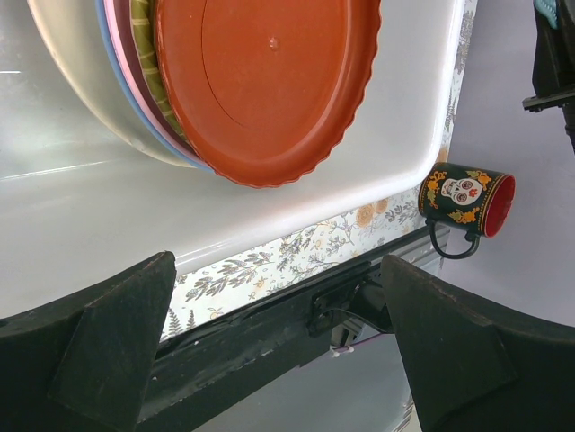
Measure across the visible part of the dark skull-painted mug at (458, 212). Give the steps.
Real size ≈ 13.4 cm
Endpoints: (419, 205), (504, 221)
Size in the image = √((504 - 419)² + (221 - 205)²) = 86 px
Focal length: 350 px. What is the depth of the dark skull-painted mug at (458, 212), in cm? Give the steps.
Depth = focal length · real size / size in the image = 350 · 13.4 / 86 = 54.5 cm
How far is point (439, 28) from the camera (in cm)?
28.6
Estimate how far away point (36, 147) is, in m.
0.226
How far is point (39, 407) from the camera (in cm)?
6.9
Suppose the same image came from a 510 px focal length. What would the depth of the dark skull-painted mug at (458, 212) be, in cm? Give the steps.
Depth = focal length · real size / size in the image = 510 · 13.4 / 86 = 79.5 cm
